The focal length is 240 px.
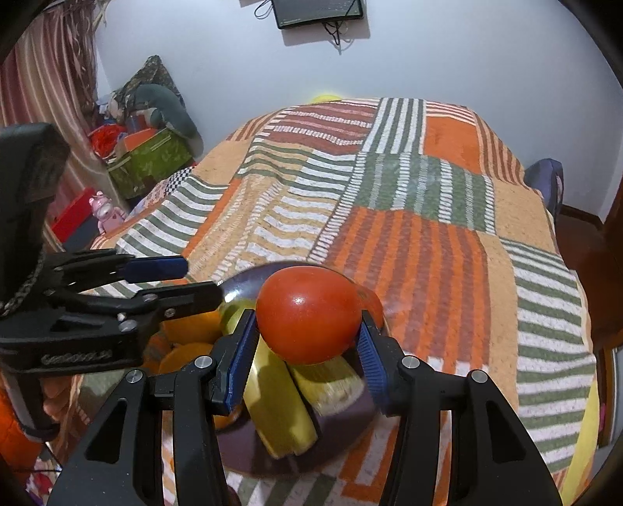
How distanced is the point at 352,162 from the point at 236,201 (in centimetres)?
19.2

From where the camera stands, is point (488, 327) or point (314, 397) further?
point (488, 327)

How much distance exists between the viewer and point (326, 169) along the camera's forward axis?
35.9cm

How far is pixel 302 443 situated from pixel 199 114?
1649 millimetres

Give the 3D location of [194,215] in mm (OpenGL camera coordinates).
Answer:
(-175, 68, -353)

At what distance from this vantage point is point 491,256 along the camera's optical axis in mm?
198

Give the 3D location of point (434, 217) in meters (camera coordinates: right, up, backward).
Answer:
(0.163, 0.051, -0.269)

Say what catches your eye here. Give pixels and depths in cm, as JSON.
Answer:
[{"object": "large tomato", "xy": [307, 315], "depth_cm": 9.2}, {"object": "plate", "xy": [249, 284], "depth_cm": 23.2}]

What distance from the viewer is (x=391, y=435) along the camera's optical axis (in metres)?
0.125

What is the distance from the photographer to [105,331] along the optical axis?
6.4 cm

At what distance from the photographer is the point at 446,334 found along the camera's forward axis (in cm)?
16.2

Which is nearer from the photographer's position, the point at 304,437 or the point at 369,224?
the point at 304,437

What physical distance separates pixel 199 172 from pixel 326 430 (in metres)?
0.432

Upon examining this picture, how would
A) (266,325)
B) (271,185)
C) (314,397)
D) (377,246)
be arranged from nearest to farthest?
(266,325) < (314,397) < (377,246) < (271,185)

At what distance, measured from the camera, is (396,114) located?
15.97 inches

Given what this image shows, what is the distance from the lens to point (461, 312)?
17.1cm

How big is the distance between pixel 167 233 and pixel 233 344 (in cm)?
31.8

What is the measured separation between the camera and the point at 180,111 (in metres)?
1.134
